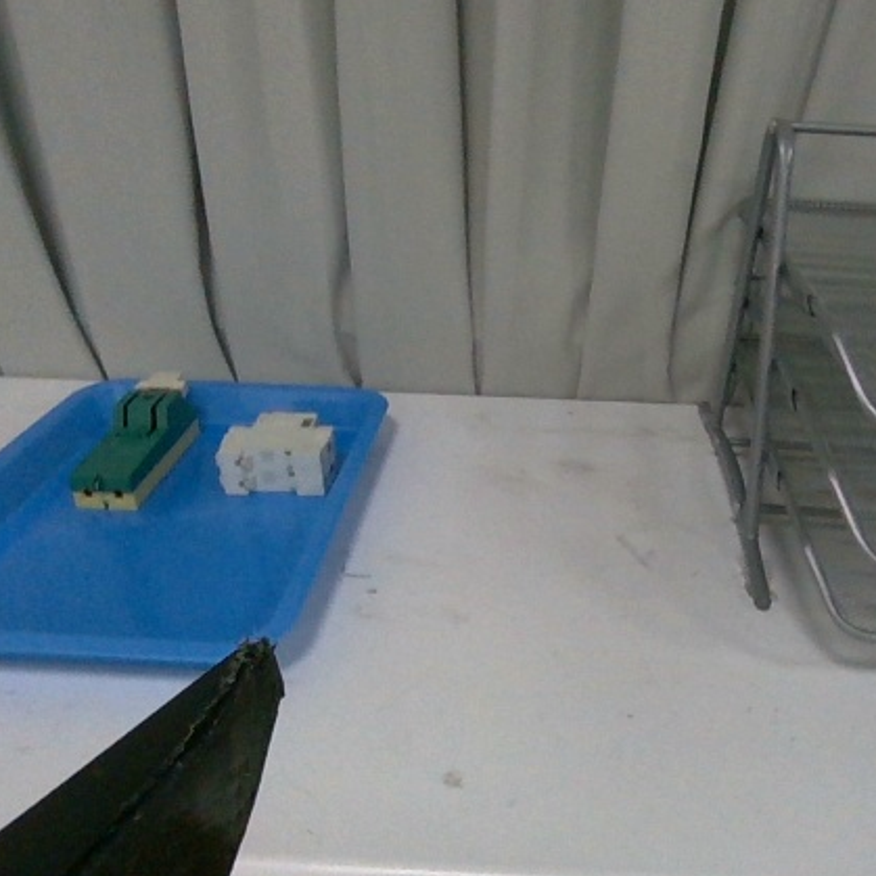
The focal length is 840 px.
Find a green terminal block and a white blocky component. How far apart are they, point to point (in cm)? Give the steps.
Green terminal block: at (157, 427), depth ≈ 61.3 cm
White blocky component: at (283, 452), depth ≈ 57.9 cm
Difference in the image plane ≈ 10.5 cm
Depth difference = 61.3 - 57.9 = 3.4 cm
Total distance = sqrt(difference in the image plane^2 + depth difference^2) = sqrt(10.5^2 + 3.4^2) = 11.0 cm
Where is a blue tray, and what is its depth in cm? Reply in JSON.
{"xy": [9, 569], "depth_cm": 53.3}
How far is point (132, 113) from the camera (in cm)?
62.3
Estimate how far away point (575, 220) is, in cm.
66.7
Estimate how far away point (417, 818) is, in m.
0.388
